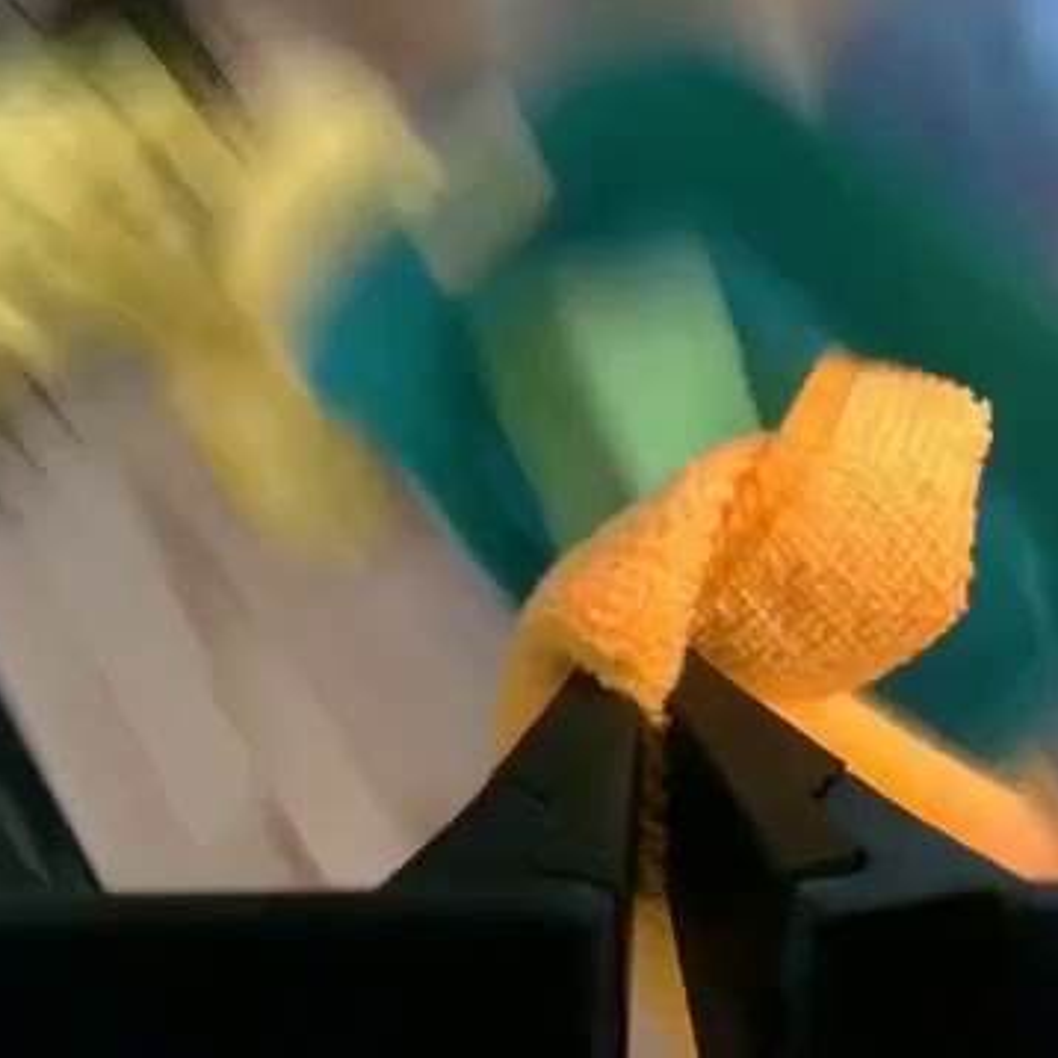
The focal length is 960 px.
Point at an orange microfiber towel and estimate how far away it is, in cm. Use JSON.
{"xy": [784, 565], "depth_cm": 11.8}
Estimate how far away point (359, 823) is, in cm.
41.1
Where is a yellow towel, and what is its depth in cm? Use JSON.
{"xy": [7, 196], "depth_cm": 43.9}
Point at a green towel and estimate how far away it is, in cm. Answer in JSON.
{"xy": [613, 379], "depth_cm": 27.2}
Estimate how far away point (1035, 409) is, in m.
0.314
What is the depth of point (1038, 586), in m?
0.349
